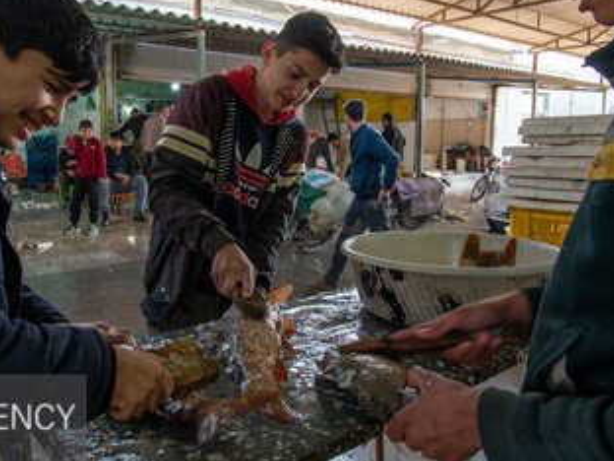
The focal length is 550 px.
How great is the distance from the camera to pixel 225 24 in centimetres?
860

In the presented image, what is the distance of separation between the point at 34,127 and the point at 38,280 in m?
5.33

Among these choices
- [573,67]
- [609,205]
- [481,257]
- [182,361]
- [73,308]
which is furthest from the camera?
[573,67]

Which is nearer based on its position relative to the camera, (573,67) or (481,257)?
(481,257)

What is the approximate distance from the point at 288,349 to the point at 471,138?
22.7 metres

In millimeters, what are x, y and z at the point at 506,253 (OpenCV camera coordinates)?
(717, 74, 2087)

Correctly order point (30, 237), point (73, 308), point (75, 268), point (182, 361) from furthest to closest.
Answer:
point (30, 237), point (75, 268), point (73, 308), point (182, 361)

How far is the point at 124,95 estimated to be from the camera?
13816 millimetres

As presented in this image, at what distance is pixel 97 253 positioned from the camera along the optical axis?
7.39 meters

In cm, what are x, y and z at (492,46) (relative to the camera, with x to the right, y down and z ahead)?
(648, -654, 1962)

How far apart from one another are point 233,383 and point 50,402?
53 cm

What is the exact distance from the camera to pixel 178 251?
228cm

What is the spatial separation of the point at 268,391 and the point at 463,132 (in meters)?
22.8

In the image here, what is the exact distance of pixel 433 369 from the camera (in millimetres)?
1562

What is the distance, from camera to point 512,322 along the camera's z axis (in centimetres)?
153

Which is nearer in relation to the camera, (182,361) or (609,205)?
(609,205)

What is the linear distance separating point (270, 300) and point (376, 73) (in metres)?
14.3

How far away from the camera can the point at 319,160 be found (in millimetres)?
10035

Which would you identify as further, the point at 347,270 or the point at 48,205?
the point at 48,205

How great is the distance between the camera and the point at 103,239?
27.0 ft

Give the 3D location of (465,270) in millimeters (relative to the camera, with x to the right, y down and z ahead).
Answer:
(468, 115, 1717)

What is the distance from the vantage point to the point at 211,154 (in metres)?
2.28

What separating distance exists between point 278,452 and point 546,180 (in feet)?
10.7
